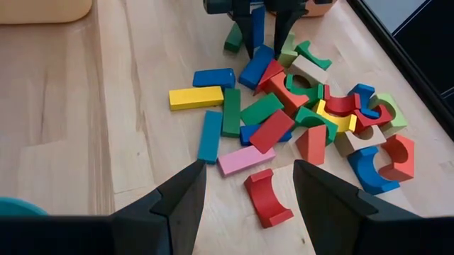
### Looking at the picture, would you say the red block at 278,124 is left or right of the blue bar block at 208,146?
right

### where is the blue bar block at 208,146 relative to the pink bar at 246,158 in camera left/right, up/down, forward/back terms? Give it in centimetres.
left by 4.8 / up by 1.6 / back by 0.1

